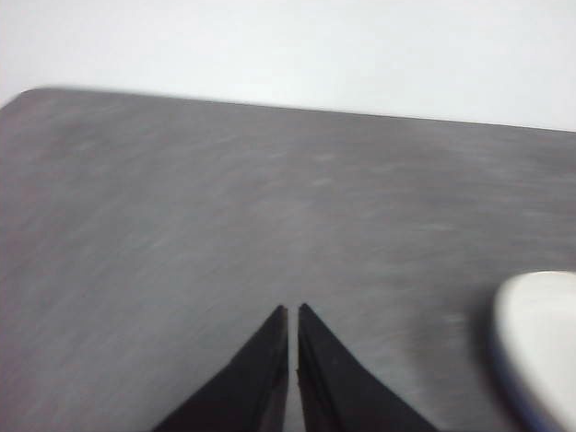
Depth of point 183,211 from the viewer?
16.9 inches
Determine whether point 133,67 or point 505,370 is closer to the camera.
point 505,370
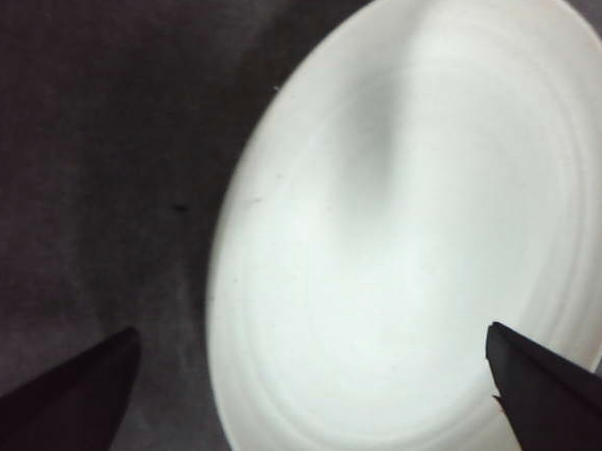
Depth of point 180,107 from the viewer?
5.4 inches
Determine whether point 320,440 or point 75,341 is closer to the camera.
point 75,341
